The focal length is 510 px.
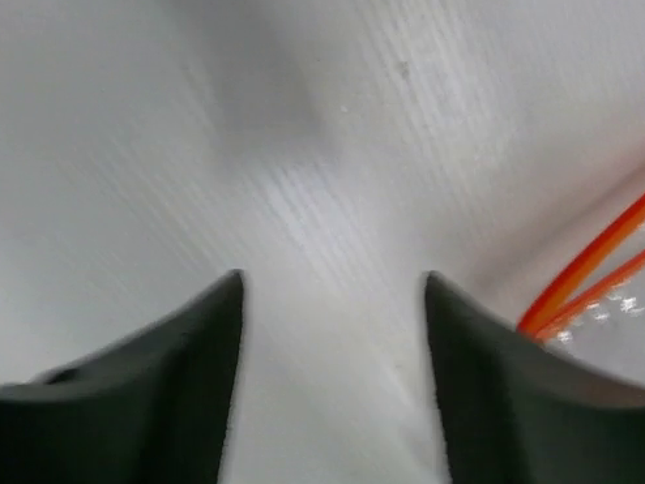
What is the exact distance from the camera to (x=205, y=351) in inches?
4.20

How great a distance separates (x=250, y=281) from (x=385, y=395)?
99 mm

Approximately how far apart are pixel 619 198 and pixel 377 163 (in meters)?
0.113

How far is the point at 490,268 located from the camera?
240mm

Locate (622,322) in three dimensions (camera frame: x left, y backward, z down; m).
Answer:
(-0.155, -0.258, 0.042)

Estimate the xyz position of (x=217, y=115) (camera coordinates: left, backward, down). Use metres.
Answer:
(0.042, -0.205, -0.050)

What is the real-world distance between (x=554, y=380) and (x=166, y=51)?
17.7 cm

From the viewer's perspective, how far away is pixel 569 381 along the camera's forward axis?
0.249 ft

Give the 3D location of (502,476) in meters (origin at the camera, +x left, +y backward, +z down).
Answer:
(-0.029, -0.080, 0.038)

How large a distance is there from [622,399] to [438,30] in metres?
0.166

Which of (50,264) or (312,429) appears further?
(312,429)

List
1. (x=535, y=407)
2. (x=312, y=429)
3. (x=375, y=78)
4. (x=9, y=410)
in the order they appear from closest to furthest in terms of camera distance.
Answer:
(x=9, y=410) < (x=535, y=407) < (x=375, y=78) < (x=312, y=429)

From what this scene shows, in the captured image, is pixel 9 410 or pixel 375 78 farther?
pixel 375 78

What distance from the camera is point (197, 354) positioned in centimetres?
10.1

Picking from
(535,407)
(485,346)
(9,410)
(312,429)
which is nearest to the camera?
(9,410)

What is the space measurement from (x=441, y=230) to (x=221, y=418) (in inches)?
5.61

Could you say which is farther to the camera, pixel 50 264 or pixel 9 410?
pixel 50 264

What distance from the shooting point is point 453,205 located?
0.226m

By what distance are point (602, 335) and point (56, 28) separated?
285 mm

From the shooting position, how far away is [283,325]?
24.8cm

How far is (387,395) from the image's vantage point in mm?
271

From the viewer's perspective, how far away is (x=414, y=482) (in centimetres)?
30.1

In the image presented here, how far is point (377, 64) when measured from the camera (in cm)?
20.0
